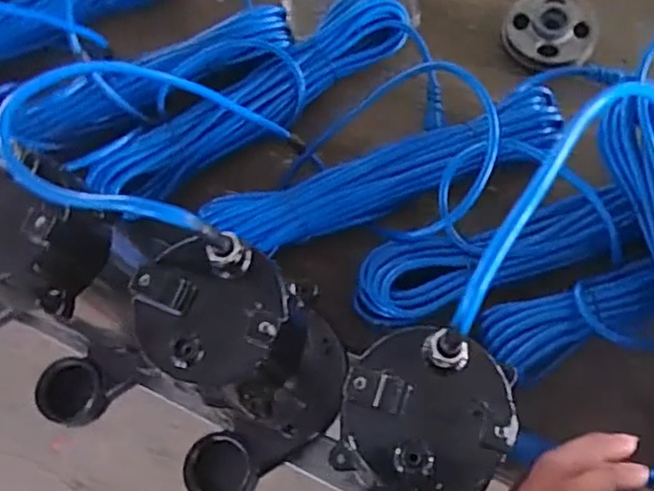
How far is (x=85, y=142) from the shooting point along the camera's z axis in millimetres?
655

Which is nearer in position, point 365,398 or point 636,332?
point 365,398

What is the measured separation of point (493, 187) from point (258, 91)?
24.2cm

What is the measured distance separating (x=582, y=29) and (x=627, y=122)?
7.81 inches

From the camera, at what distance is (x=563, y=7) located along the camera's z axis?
67.9cm

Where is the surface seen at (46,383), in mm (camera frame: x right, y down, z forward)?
(-234, 115, 568)

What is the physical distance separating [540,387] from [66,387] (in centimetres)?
40.3

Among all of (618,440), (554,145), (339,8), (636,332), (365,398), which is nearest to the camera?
(365,398)

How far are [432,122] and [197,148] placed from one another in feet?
0.736

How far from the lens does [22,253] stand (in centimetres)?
40.7

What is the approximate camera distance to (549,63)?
0.664m

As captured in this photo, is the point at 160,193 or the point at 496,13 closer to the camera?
the point at 160,193

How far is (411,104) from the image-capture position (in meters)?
0.693

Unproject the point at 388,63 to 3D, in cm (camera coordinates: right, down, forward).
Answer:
(6.3, -18.6, 68.7)

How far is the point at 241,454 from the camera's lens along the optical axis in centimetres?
53.1

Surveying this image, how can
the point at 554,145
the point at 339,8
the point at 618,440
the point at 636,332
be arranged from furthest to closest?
the point at 339,8 > the point at 554,145 > the point at 636,332 > the point at 618,440

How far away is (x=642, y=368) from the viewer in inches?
22.65

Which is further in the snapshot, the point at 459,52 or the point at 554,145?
the point at 459,52

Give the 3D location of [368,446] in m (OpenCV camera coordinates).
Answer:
(0.022, 0.103, 0.346)

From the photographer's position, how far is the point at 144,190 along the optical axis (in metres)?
0.624

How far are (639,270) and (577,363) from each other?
9.4 centimetres

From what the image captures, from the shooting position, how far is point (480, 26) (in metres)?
0.702

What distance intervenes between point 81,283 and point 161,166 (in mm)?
211
